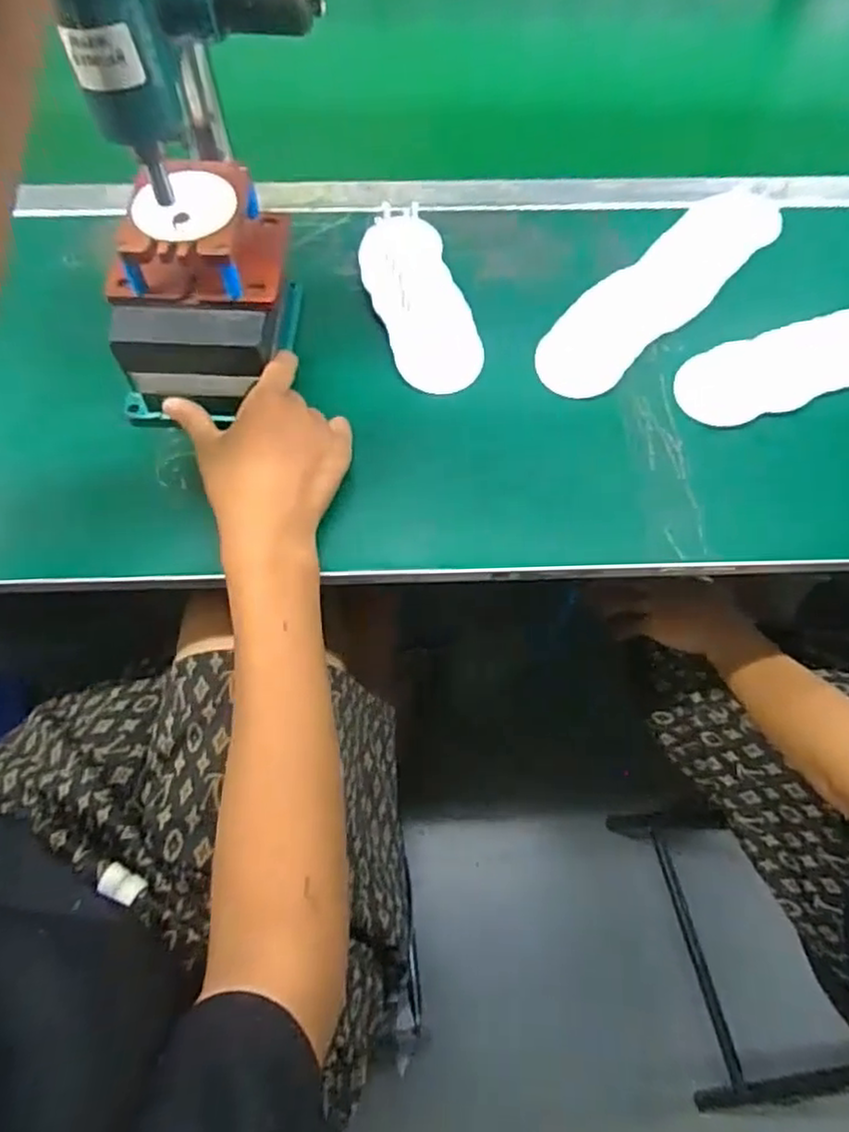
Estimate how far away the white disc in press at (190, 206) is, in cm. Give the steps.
Edge pixels: (129, 206), (237, 206)
Physical size ≈ 6.9 cm
Apparent size = 237 − 129 = 108 px
Focal length ≈ 690 px
Depth = focal length × physical size ÷ apparent size = 690 × 6.9 ÷ 108 = 44.1 cm
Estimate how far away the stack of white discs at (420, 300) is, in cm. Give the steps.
Edge pixels: (384, 205), (459, 392)
Physical size ≈ 15.9 cm
Apparent size = √((459 − 384)² + (392 − 205)²) = 201 px
Depth = focal length × physical size ÷ apparent size = 690 × 15.9 ÷ 201 = 54.6 cm
